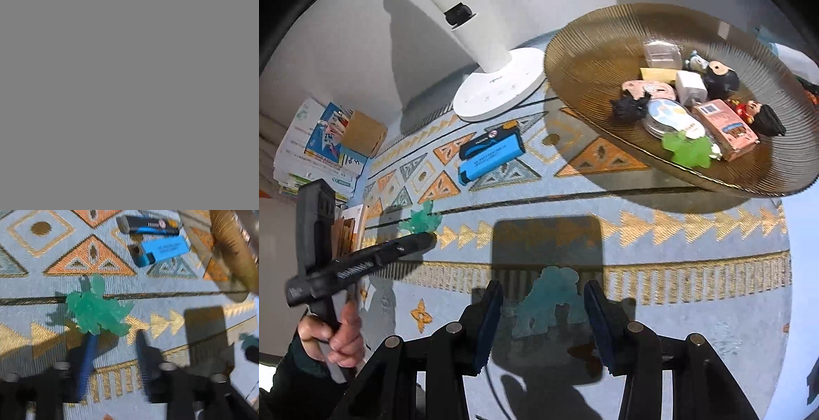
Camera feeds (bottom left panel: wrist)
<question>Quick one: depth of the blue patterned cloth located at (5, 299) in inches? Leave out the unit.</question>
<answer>4.0</answer>
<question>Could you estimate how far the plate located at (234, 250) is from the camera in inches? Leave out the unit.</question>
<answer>7.8</answer>
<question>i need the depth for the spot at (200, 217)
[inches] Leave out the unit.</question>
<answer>10.0</answer>
